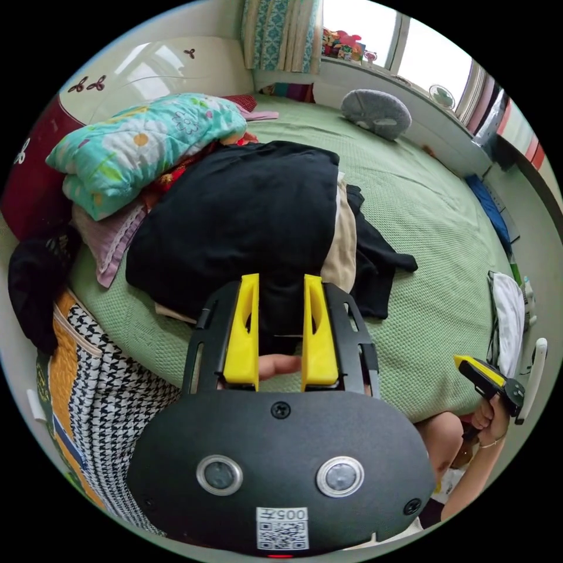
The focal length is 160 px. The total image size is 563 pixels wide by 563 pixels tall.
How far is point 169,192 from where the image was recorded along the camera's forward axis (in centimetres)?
25.5

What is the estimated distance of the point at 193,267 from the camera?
0.19 metres

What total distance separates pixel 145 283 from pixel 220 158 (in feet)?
0.95

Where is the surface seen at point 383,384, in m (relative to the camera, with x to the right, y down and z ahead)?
(0.182, 0.179, 0.234)

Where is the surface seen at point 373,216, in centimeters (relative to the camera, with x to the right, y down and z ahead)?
(21.1, -16.3, 33.5)

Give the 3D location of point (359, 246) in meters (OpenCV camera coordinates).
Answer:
(0.134, -0.070, 0.270)

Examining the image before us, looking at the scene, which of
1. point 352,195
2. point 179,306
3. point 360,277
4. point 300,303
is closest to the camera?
point 300,303

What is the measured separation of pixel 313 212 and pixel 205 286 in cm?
16.4

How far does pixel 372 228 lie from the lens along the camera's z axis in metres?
0.31

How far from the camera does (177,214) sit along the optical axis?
0.21 m

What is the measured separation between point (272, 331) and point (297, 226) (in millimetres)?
127

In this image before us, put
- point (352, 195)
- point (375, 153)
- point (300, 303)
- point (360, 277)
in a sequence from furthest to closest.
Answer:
1. point (375, 153)
2. point (352, 195)
3. point (360, 277)
4. point (300, 303)

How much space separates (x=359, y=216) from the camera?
0.30m

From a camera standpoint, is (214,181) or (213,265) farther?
(214,181)

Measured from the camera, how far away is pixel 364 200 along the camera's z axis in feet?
1.10

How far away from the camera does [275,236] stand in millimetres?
185

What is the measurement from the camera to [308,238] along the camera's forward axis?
18.0cm

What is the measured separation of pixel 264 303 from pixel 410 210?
1.660 feet

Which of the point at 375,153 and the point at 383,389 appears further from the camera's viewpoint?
the point at 375,153

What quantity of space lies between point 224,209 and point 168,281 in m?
0.13

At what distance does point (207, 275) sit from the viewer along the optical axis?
19.0 cm

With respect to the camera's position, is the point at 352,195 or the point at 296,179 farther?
the point at 352,195

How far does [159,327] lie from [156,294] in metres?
0.06
